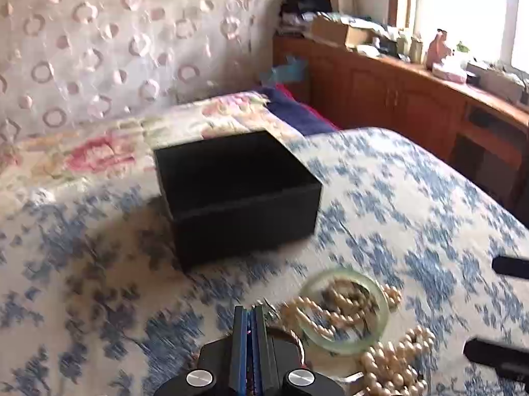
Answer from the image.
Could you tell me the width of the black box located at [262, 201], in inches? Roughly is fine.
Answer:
~6 in
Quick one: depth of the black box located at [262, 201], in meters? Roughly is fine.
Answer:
~0.24 m
